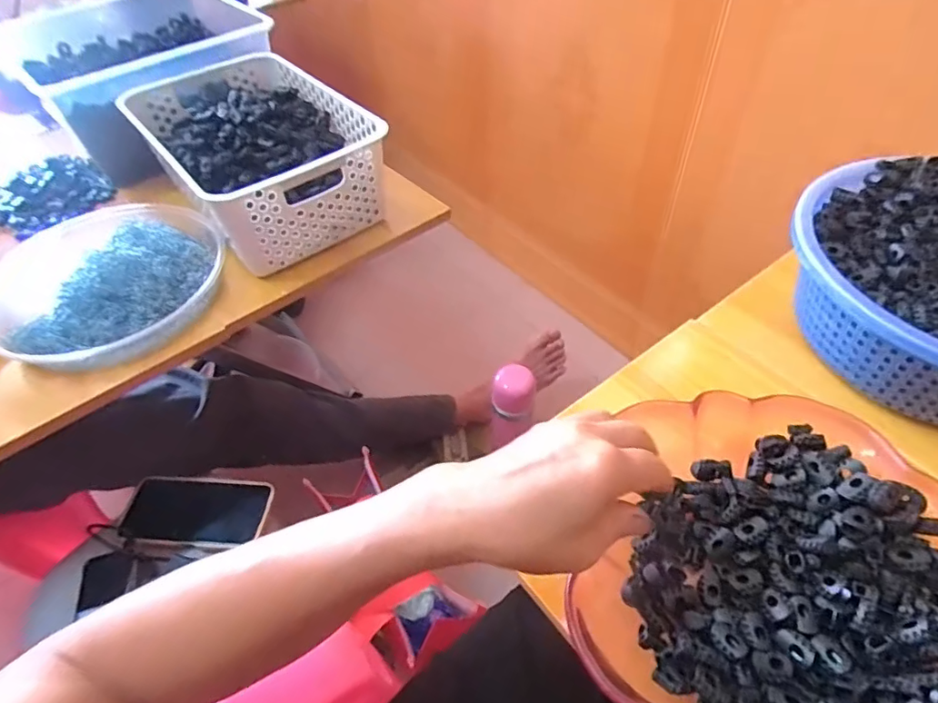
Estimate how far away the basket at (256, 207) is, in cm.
64.6
